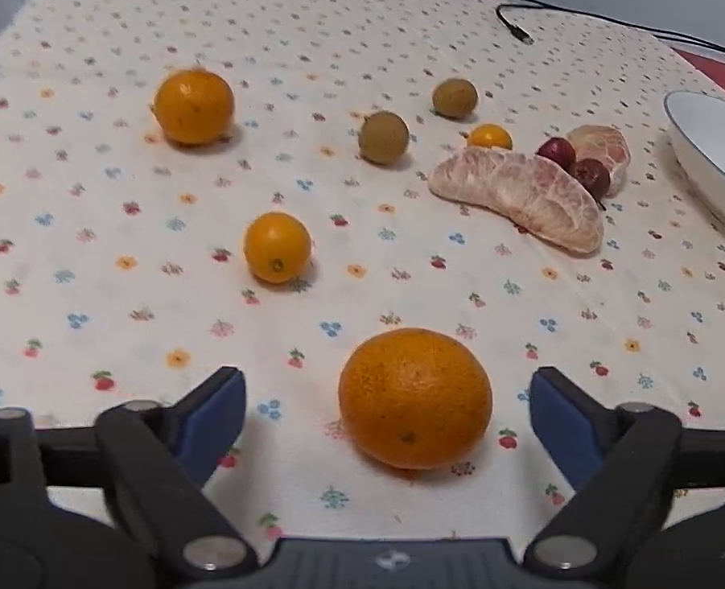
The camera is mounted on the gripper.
am i right that the point at <284, 525> is further from camera than the point at <31, 48>
Answer: No
depth of the point at <331, 294>
Answer: About 22.5 centimetres
As seen in the photo, which lies farther from the camera: the point at <628, 99> or the point at <720, 191>?
Answer: The point at <628, 99>
Estimate the distance between the camera and the point at <629, 34>.
Answer: About 65.1 centimetres
